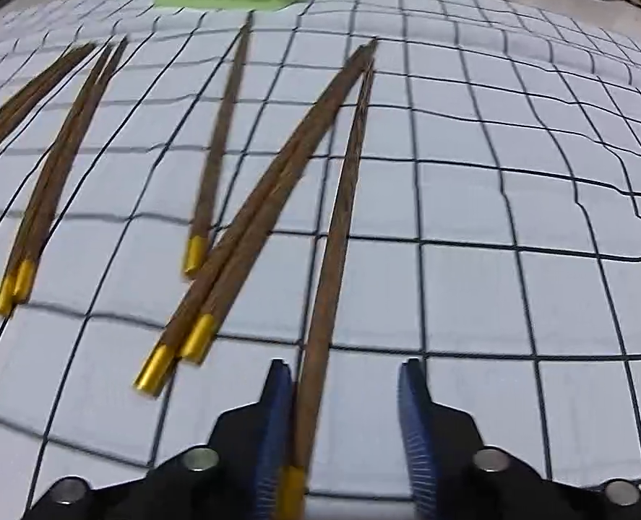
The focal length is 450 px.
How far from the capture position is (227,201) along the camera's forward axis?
0.593 feet

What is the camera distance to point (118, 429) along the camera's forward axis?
0.120 meters

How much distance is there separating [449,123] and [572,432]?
0.535 feet

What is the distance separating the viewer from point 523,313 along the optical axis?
0.147 m

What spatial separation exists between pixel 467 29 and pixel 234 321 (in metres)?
0.283

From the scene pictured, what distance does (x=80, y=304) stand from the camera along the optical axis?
14.8 cm

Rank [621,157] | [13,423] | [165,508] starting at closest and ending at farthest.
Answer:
[165,508] < [13,423] < [621,157]

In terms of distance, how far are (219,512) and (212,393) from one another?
0.066 metres

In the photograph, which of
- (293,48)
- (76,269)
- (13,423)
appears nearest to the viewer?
(13,423)

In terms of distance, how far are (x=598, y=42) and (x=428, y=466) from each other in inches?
17.75

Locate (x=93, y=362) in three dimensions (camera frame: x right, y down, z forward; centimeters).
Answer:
(-7.7, 3.4, 13.4)

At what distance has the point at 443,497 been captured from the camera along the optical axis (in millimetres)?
68

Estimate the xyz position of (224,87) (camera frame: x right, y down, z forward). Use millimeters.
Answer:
(-56, -99, 240)

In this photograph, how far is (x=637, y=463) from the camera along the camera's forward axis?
108 mm

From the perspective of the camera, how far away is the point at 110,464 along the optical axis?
11.3cm

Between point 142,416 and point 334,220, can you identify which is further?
point 334,220

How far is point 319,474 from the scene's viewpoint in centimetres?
11.4

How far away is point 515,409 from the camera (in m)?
0.125

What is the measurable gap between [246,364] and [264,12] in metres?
0.289

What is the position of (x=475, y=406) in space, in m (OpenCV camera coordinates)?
(0.047, 0.045, 0.126)

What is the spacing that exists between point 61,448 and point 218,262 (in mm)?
85

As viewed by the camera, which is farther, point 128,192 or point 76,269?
point 128,192

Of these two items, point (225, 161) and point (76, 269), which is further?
point (225, 161)
